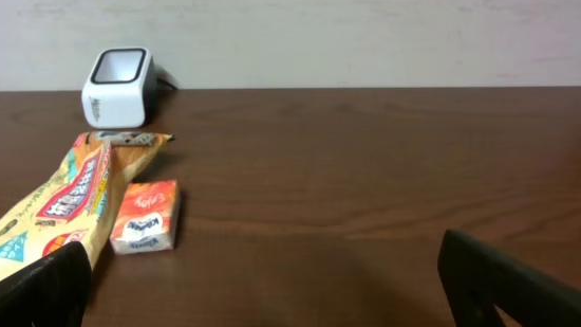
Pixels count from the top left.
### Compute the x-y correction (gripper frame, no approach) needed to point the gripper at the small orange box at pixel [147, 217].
left 9.7cm, down 11.3cm

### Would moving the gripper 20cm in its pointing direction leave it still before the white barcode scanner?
yes

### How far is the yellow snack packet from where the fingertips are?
28.0cm

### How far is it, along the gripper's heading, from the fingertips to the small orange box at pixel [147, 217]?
17.5cm

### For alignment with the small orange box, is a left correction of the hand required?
yes

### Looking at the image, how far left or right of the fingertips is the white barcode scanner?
left 19.8cm

